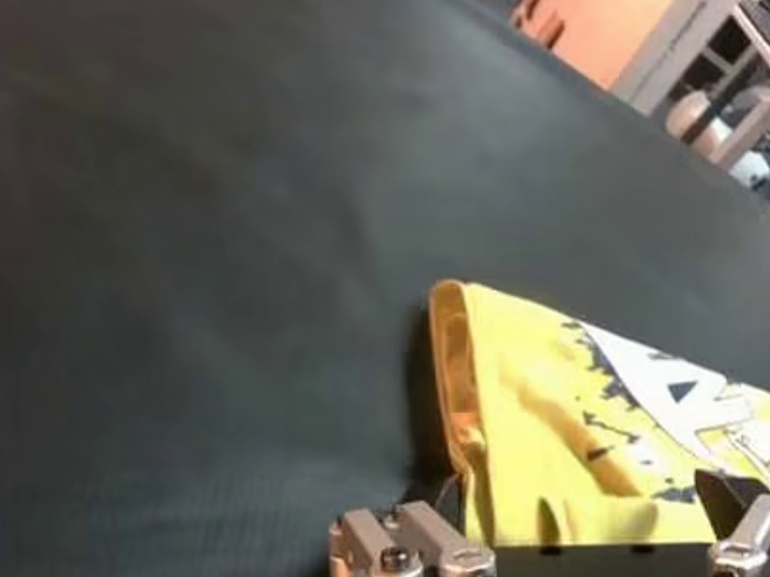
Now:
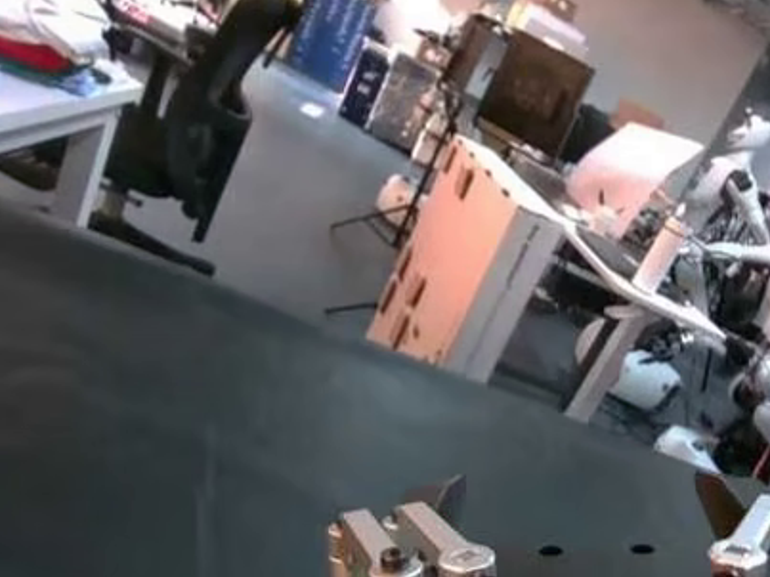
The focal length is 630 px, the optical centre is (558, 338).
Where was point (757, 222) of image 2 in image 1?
out of view
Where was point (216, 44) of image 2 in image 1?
out of view
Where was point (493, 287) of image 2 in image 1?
[657, 46]
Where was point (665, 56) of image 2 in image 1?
out of view
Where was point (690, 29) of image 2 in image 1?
out of view
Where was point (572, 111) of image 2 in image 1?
out of view
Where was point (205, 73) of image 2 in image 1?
out of view
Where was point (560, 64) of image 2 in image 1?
out of view
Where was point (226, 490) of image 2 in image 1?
[588, 245]
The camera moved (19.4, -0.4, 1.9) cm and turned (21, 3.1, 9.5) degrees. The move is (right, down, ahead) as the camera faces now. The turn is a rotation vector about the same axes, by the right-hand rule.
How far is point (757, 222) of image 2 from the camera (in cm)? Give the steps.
In image 1: out of view, so can't triangulate
Estimated depth ≈ 288.4 cm
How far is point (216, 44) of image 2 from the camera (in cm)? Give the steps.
In image 1: out of view, so can't triangulate
Estimated depth ≈ 149.7 cm
